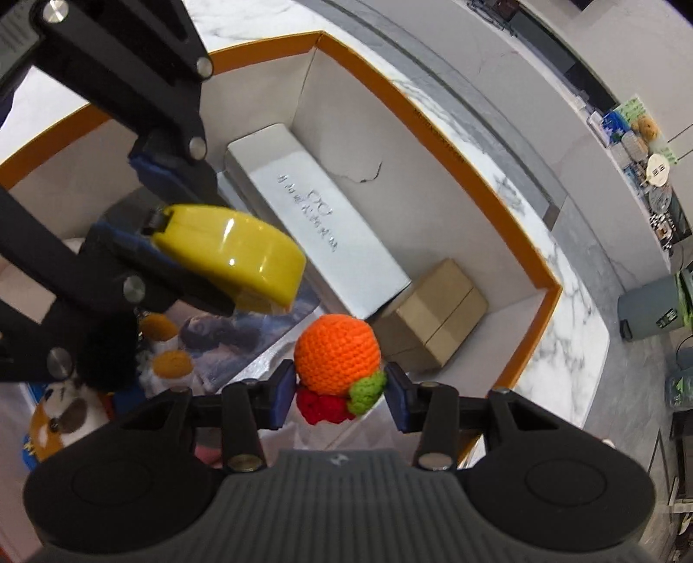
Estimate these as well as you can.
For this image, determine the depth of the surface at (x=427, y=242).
approx. 206 millimetres
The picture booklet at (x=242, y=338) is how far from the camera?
approx. 173 millimetres
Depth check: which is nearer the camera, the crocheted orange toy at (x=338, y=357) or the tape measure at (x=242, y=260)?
the tape measure
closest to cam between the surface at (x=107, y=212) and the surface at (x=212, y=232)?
the surface at (x=212, y=232)
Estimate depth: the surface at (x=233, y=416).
approx. 77 millimetres
